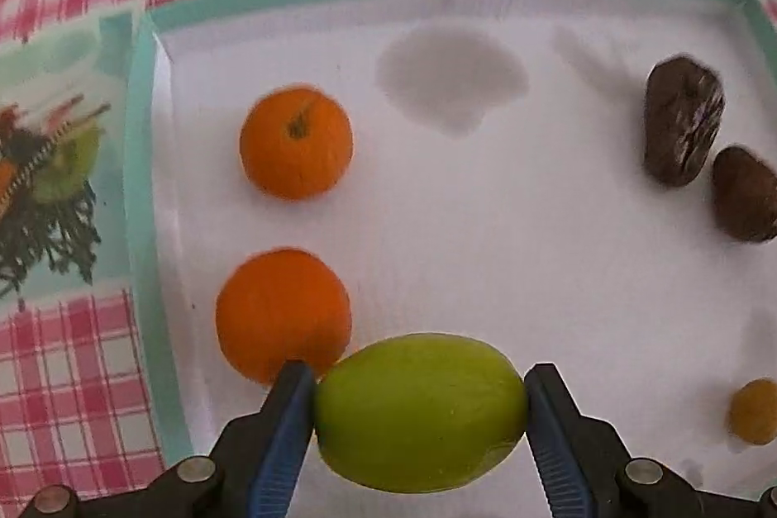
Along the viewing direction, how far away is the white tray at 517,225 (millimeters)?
177
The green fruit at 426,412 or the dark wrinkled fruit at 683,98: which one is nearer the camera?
green fruit
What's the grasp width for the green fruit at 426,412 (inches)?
1.8
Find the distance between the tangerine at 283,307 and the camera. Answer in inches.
5.0
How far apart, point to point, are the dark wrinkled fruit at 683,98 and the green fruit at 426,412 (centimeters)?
15.5
